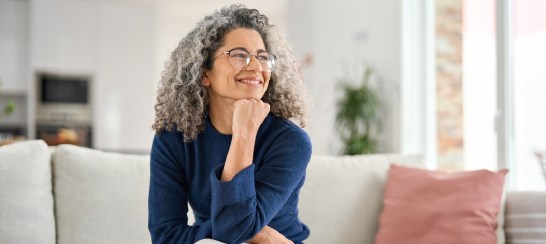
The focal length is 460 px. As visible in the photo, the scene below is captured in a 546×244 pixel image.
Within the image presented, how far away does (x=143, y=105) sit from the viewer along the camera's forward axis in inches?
272

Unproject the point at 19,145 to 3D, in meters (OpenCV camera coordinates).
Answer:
(-0.98, 0.09, 1.77)

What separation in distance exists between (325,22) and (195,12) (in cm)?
285

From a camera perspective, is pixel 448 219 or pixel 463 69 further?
pixel 463 69

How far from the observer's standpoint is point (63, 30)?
643 centimetres

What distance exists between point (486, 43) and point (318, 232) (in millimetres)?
2142

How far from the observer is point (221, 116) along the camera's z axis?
1483mm

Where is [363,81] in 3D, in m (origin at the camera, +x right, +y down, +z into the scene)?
(0.84, -0.37, 4.26)

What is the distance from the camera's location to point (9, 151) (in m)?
1.71

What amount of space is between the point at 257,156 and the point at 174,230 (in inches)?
13.0

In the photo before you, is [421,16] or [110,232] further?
[421,16]

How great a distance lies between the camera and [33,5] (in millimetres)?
6246

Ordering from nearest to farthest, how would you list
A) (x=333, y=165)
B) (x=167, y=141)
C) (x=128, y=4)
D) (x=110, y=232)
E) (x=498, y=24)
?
(x=167, y=141) < (x=110, y=232) < (x=333, y=165) < (x=498, y=24) < (x=128, y=4)

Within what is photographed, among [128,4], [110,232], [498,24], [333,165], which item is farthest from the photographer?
[128,4]

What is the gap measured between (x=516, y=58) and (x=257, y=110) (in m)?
2.34

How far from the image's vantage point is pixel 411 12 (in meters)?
4.03

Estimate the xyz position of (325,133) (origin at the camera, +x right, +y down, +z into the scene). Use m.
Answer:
(0.60, 0.13, 5.26)

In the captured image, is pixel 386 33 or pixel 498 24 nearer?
pixel 498 24

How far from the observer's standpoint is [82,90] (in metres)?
6.59

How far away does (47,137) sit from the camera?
5000mm

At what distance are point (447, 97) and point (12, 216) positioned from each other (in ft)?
10.5

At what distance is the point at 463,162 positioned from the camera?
3.59 m

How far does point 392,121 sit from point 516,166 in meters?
1.31
